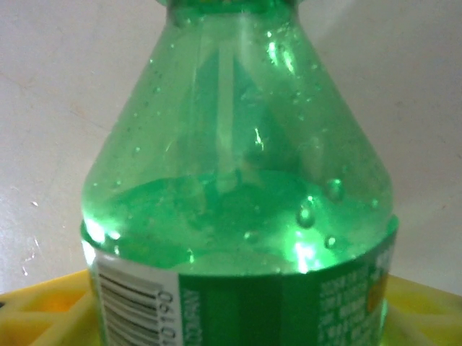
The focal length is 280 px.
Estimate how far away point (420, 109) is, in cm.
8.3
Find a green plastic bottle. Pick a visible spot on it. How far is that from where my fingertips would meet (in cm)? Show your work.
Where the fingertips would meet: pixel (233, 274), depth: about 9.4 cm
Green plastic bottle: pixel (240, 132), depth: about 8.5 cm
Ahead = object depth - fingertip depth = 8.5 - 9.4 = -0.9 cm
Right of the fingertips: about 0.2 cm
Down from the fingertips: about -4.6 cm
Distance = sqrt(ahead^2 + right^2 + down^2) = sqrt((-0.9)^2 + 0.2^2 + (-4.6)^2) = 4.7 cm
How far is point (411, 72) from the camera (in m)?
0.080
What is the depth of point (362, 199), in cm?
9.1
